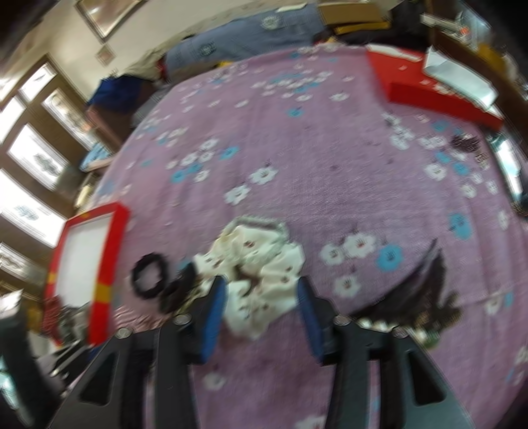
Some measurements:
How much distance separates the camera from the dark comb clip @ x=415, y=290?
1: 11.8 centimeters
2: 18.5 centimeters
1
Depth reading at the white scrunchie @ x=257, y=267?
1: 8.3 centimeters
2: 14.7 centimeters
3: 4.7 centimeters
2
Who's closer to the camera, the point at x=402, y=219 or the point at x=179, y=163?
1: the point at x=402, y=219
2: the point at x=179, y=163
1
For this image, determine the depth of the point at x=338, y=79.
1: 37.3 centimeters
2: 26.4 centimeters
2
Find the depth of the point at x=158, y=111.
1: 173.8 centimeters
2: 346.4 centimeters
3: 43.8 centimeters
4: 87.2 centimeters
3
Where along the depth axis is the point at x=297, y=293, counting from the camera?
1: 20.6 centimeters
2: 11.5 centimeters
2
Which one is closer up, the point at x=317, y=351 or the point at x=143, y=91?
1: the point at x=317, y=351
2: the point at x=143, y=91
1
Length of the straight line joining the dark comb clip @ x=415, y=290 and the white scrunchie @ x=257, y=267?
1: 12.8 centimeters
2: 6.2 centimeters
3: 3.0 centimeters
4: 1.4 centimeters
1
